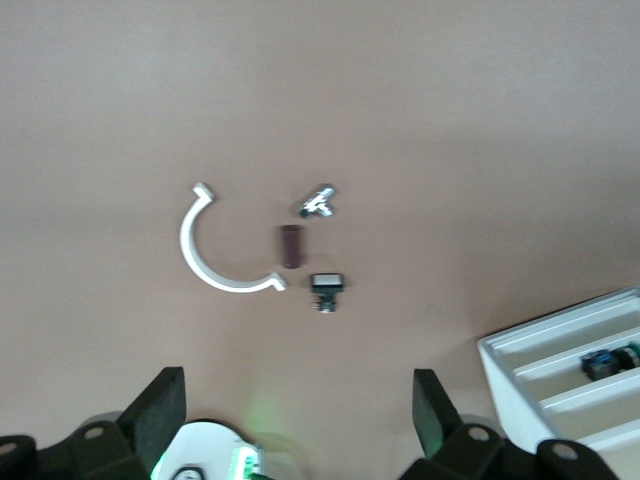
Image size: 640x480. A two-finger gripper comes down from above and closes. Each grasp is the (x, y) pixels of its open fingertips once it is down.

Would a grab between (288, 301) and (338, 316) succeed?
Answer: No

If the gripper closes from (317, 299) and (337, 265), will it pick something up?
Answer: No

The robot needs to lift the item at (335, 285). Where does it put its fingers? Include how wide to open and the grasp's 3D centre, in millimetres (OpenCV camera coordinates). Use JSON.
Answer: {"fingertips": [[300, 275], [350, 292]], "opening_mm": 86, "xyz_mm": [4, 63, 612]}

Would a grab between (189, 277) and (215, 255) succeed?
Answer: Yes

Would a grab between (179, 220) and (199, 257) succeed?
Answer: No

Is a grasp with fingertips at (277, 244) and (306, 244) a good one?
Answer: Yes

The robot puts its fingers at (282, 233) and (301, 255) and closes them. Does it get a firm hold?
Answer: No

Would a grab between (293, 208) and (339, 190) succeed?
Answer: Yes

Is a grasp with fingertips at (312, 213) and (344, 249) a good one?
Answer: No

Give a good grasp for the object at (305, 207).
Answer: [[308, 189], [332, 219]]

